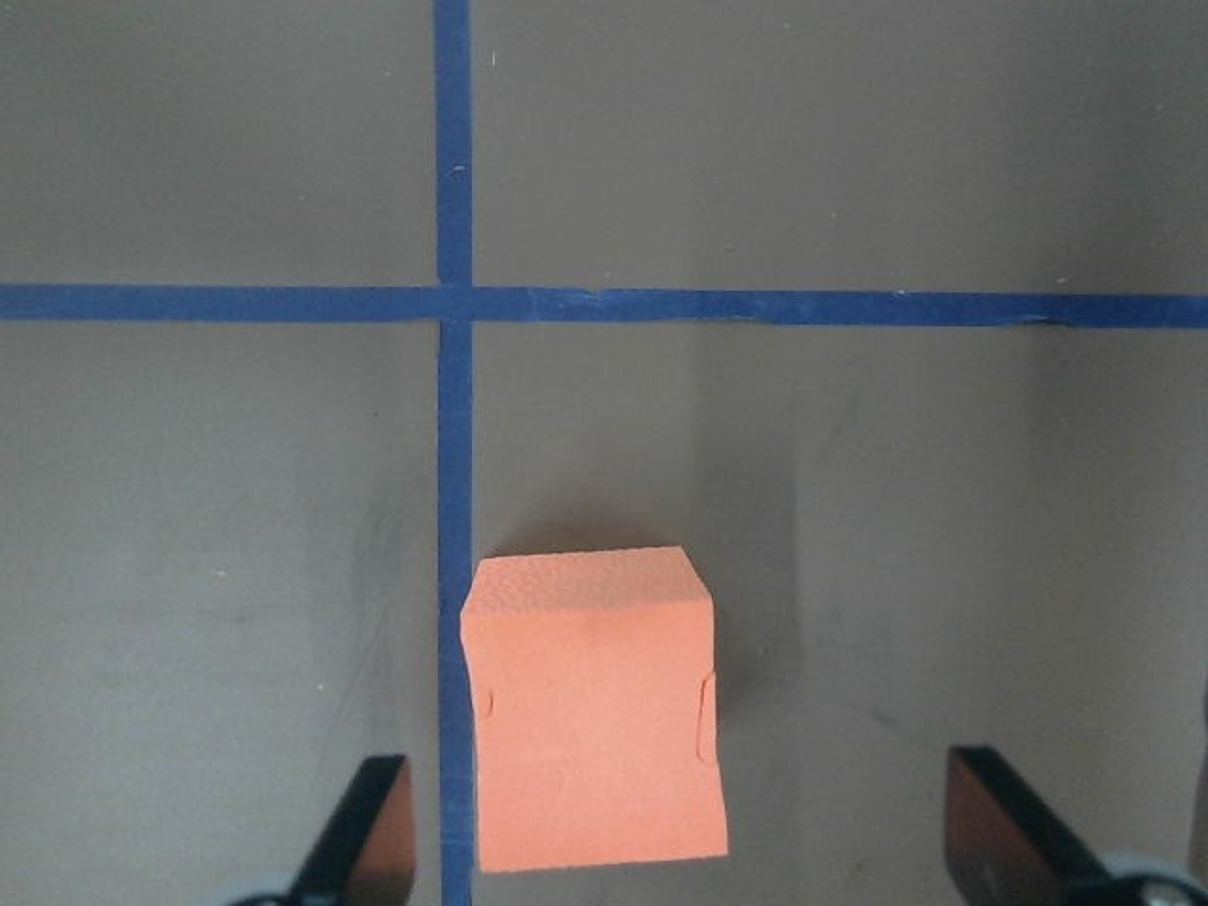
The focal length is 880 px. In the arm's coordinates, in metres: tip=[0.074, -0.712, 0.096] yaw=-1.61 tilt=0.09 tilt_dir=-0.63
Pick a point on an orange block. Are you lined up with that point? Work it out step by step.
Orange block: pixel (589, 646)
Spot straight below the gripper: (652, 699)
Gap right in the image ≈ -0.014 m
Gap up in the image ≈ 0.013 m
Image right, in the arm's axes = (cos(yaw), sin(yaw)) = (cos(-1.61), sin(-1.61)) = (-0.039, -0.999)
Image up, in the arm's axes = (-sin(yaw), cos(yaw)) = (0.999, -0.039)
Move = gap right * image right + gap up * image up = -0.014 * (-0.039, -0.999) + 0.013 * (0.999, -0.039) = (0.014, 0.013) m
Target = tip + move = (0.074, -0.712) + (0.014, 0.013) = (0.088, -0.699) m
Length of the move = sqrt(0.014^2 + 0.013^2) = 0.019 m
Lined up (within 0.02 m)? 0.019 < 0.02, so yes
